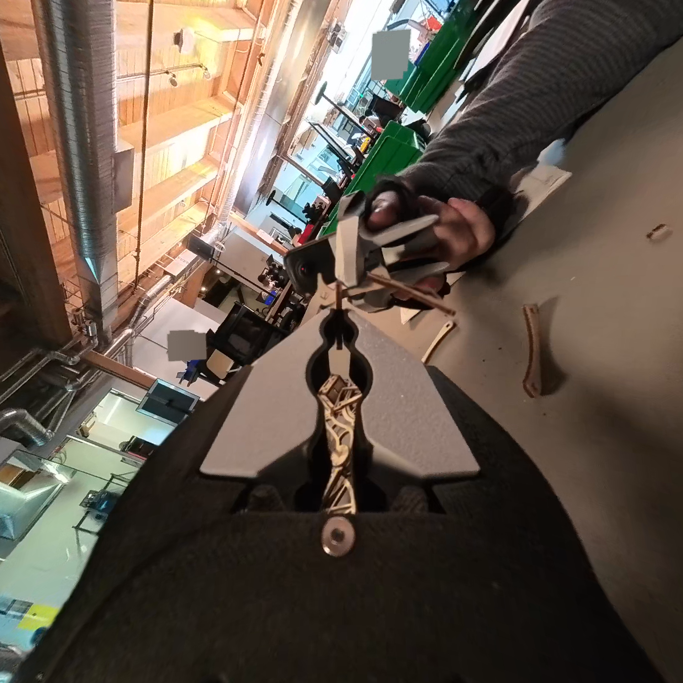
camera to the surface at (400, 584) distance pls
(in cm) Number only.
4.5

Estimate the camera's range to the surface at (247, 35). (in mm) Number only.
4208

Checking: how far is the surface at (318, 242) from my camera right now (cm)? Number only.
27.5

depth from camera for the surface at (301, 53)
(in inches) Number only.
180.2

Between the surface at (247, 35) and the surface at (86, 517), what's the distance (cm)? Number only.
800.8

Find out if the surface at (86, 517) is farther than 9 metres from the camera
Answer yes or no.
No

